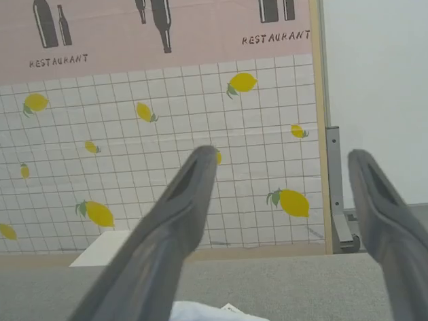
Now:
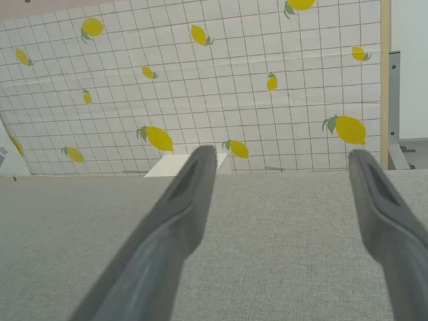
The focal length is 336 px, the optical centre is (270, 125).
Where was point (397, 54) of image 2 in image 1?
[336, 129]
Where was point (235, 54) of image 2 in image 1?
[180, 130]
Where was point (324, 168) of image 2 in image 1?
[270, 242]
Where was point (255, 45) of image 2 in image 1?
[200, 122]
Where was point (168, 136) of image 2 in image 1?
[109, 211]
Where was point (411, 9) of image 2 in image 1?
[345, 90]
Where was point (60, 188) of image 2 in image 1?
out of view
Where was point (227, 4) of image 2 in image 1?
[173, 84]
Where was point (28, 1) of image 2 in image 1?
out of view
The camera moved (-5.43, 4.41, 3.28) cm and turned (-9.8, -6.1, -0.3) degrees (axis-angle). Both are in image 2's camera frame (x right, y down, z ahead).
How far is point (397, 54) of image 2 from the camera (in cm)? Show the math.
Same point in image 1: (336, 129)
Lens distortion: small
Corrected for the turn = (336, 129) rotated by (9.8, 6.1, 0.3) degrees = (375, 71)
Disparity in x = 375 - 397 = -22 px
Pixels from centre = 375 - 270 = 105 px
Depth = (focal length * move right - pixels from centre * move ahead) / disparity = (336 * (-5.43) - 105 * 3.28) / (-22) = (-1824.48 - 344.4) / (-22) = -2168.88 / (-22) = 98.6 cm
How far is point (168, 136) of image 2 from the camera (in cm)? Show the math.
Same point in image 1: (109, 211)
Lens distortion: small
Corrected for the turn = (109, 211) rotated by (9.8, 6.1, 0.3) degrees = (154, 149)
Disparity in x = 154 - 168 = -14 px
Pixels from centre = 154 - 270 = -116 px
Depth = (focal length * move right - pixels from centre * move ahead) / disparity = (336 * (-5.43) - (-116) * 3.28) / (-14) = (-1824.48 - (-380.48)) / (-14) = -1444 / (-14) = 103.1 cm
